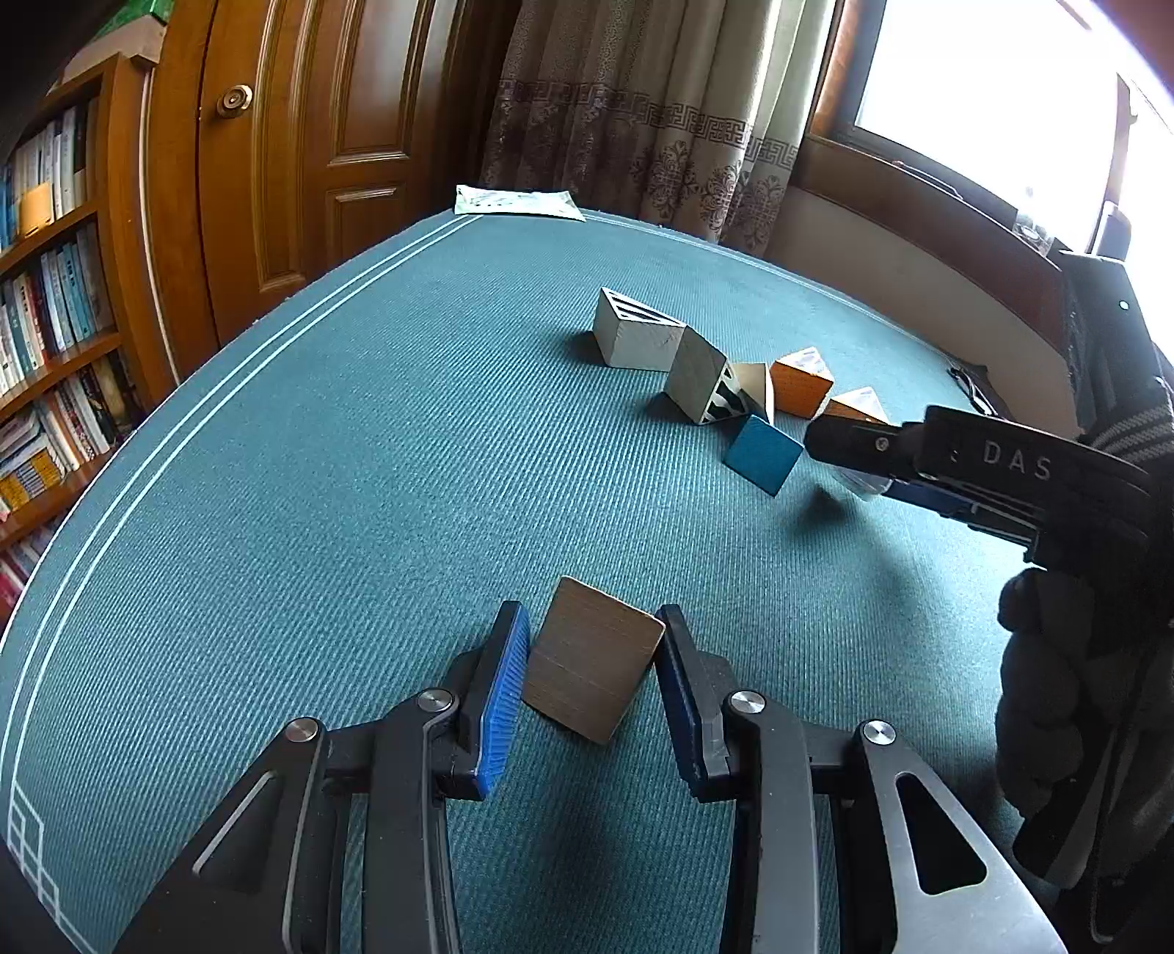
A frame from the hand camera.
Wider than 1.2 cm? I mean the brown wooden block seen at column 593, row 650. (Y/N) Y
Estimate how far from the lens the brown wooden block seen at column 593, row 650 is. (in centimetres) That's 10.8 cm.
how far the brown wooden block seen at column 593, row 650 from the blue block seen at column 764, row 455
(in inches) About 5.0 in apart.
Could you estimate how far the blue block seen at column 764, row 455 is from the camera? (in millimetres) The depth is 191 mm.
